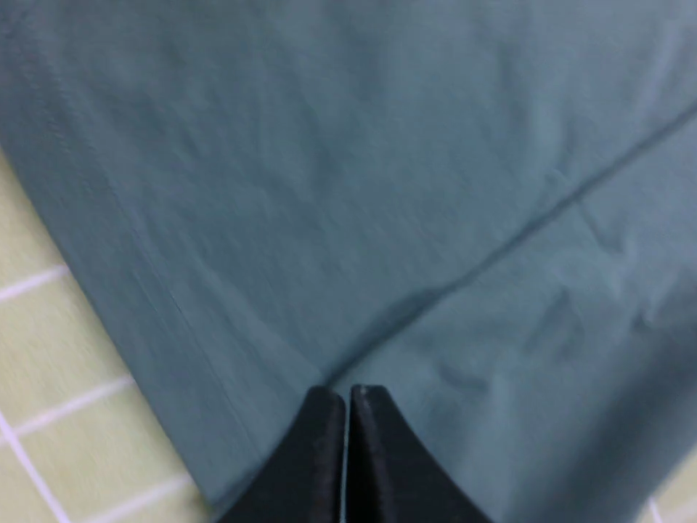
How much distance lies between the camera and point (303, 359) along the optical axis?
0.697ft

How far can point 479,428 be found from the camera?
23.8cm

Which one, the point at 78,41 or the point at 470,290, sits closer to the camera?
the point at 78,41

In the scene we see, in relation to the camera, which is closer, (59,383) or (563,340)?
(59,383)

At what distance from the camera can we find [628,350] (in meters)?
0.246

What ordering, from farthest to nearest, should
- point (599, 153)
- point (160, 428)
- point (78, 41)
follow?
point (599, 153) > point (160, 428) > point (78, 41)

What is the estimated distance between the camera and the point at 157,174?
0.624 feet

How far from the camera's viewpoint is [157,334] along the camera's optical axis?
0.647 ft

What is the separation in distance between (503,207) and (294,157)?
0.075m

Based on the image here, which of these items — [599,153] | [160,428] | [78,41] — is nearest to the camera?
[78,41]

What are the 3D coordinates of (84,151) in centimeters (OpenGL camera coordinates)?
(-7.4, 3.1, -18.4)

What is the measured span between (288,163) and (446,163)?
0.173 ft

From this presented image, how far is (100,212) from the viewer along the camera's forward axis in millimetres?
187

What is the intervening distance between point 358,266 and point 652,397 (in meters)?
0.127

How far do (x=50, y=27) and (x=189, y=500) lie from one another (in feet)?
0.482

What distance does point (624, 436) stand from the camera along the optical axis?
0.819ft

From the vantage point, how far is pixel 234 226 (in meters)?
0.199

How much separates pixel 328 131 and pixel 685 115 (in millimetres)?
136

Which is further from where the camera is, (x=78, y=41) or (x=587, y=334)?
(x=587, y=334)

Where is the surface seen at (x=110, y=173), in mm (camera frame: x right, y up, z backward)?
(-68, 25, -187)

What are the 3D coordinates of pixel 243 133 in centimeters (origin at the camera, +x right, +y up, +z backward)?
(-3.1, 3.8, -19.6)

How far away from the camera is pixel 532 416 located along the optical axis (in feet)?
0.799

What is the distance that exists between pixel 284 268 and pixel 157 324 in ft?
0.137
